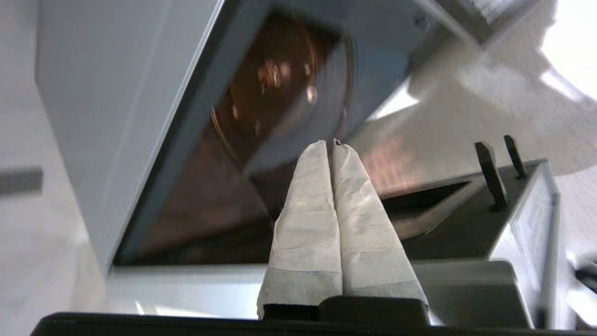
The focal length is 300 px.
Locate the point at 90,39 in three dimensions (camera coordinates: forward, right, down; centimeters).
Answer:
(24.7, -17.4, -10.8)

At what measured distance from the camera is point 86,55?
0.259 meters

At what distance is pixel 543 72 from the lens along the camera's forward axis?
0.931 ft

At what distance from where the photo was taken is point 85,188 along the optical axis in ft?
1.051

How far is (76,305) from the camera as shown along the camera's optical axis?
0.912 m

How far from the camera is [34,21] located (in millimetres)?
435

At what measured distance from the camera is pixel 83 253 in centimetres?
101.6

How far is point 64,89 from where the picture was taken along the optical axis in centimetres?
33.1

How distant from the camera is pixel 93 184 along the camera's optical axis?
11.59 inches

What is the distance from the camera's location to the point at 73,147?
338 mm

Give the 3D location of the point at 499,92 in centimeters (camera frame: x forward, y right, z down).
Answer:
(31.7, 21.3, -8.1)

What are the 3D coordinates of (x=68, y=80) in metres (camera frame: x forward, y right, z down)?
(0.312, -0.243, -0.093)
